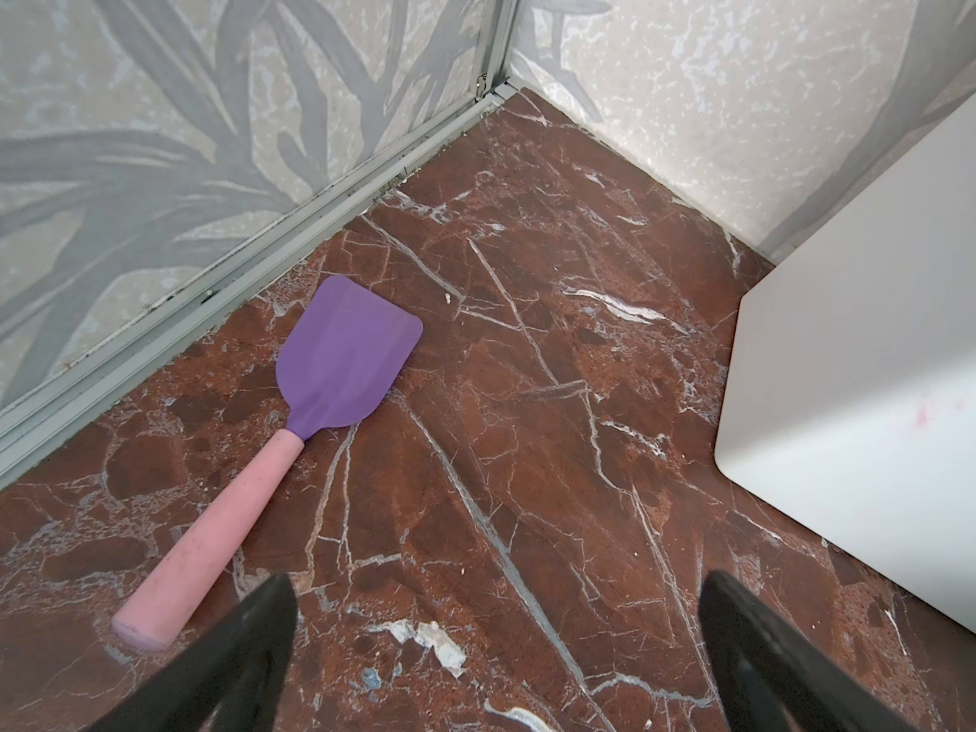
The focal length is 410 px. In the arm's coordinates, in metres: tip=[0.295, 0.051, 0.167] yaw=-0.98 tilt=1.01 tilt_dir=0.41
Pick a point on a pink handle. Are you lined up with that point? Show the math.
Pink handle: at (216, 534)
Where the gripper would land if it went straight down: (413, 610)
Error right in the picture ≈ -0.099 m
Error up in the picture ≈ 0.030 m
Picture right, in the arm's axes = (cos(yaw), sin(yaw)) = (cos(-0.98), sin(-0.98)) = (0.557, -0.830)
Picture up, in the arm's axes = (-sin(yaw), cos(yaw)) = (0.830, 0.557)
Move = error right × picture right + error up × picture up = -0.099 × (0.557, -0.830) + 0.030 × (0.830, 0.557) = (-0.030, 0.099) m
Target = tip + move = (0.295, 0.051) + (-0.030, 0.099) = (0.265, 0.150) m
Length of the move = √((-0.030)² + 0.099²) = 0.103 m
Lined up (within 0.02 m)? 0.103 ≥ 0.02, so no
